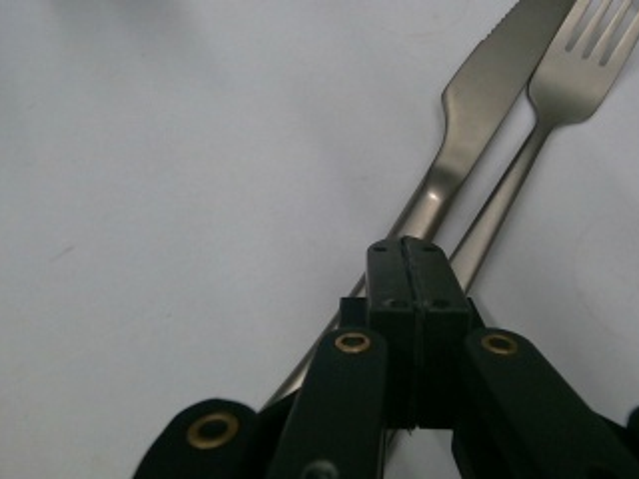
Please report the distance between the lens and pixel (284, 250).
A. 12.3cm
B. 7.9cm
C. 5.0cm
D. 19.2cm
A

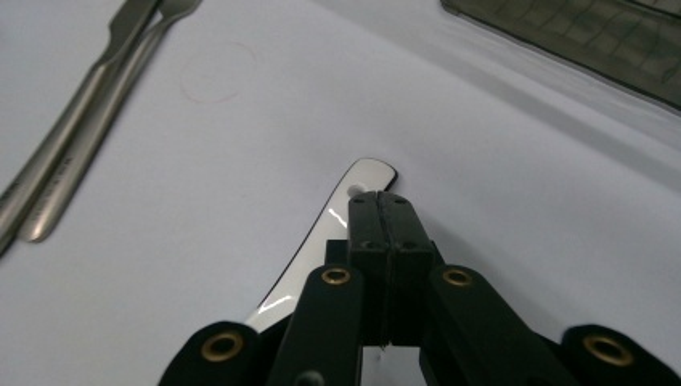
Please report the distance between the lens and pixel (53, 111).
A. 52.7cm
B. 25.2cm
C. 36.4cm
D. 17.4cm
D

